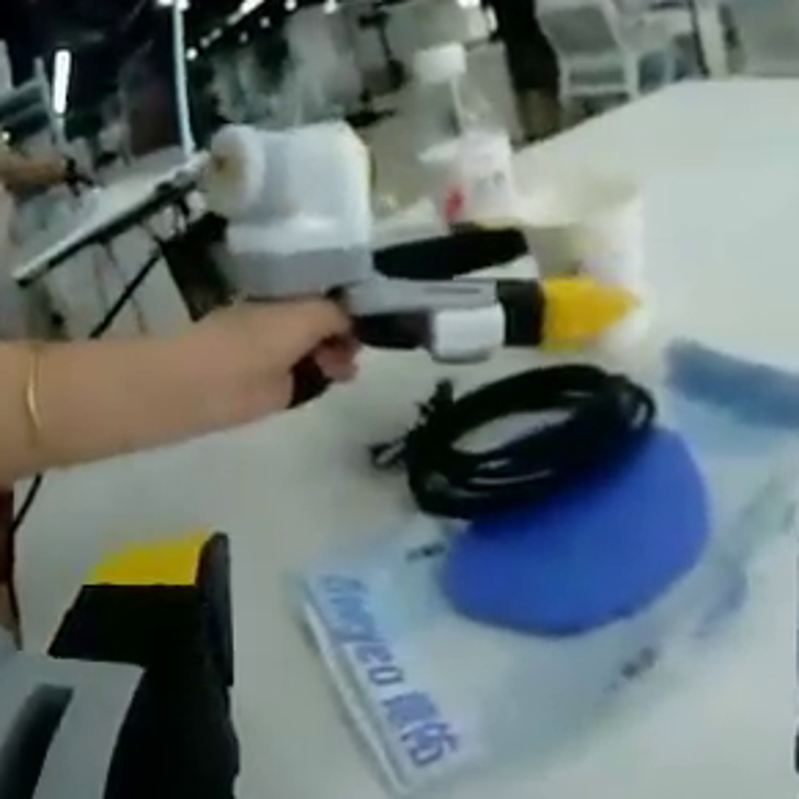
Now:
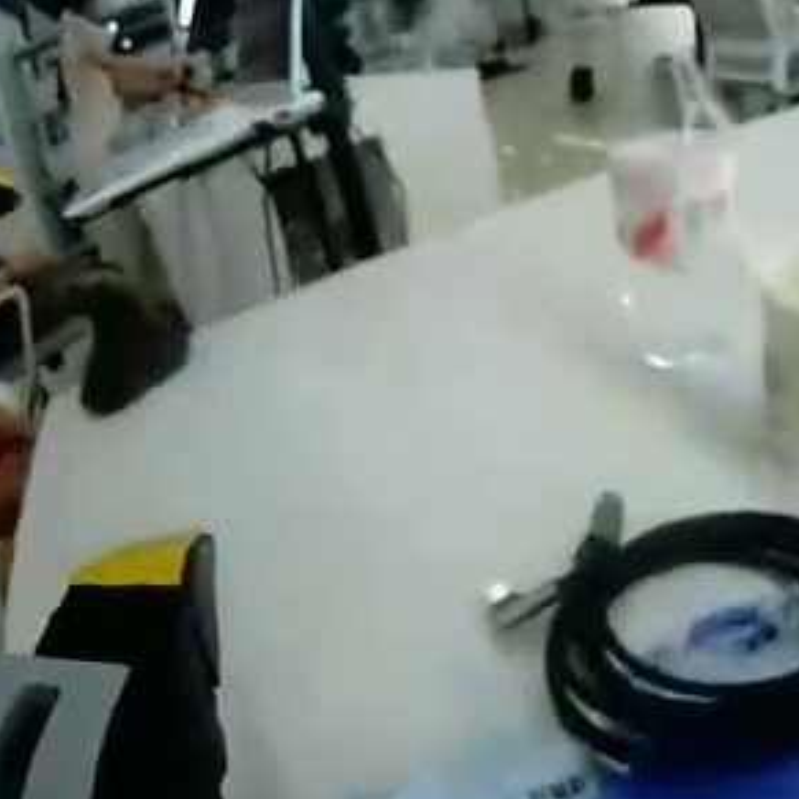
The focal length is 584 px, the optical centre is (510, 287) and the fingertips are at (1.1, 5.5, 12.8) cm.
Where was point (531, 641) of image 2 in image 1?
[398, 467]
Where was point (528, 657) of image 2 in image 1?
[401, 482]
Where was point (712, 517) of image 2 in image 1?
[517, 377]
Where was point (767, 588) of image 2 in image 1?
[566, 413]
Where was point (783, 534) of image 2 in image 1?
[572, 378]
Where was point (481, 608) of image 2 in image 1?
[367, 462]
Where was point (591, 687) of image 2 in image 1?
[444, 481]
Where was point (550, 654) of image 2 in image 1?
[412, 473]
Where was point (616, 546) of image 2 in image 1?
[450, 402]
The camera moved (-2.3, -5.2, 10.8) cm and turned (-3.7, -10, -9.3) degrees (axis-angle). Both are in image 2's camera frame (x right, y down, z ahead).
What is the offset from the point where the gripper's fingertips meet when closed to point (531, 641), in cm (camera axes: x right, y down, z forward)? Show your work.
Same point in image 1: (398, 467)
Lens distortion: too large to triangulate
Estimated depth ≈ 16.9 cm
Right of the camera ≈ 0.7 cm
Down from the camera ≈ 11.8 cm
Offset = (right, down, depth) - fingertips = (0.7, 11.8, 16.9) - (1.1, 5.5, 12.8) = (-0.4, 6.3, 4.1) cm
Between the fingers? no
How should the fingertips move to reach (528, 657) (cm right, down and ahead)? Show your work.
Same point in image 1: (401, 482)
Lens distortion: too large to triangulate
Estimated depth ≈ 16.3 cm
Right of the camera ≈ 0.6 cm
Down from the camera ≈ 12.1 cm
Offset = (right, down, depth) - fingertips = (0.6, 12.1, 16.3) - (1.1, 5.5, 12.8) = (-0.5, 6.6, 3.5) cm
Between the fingers? no
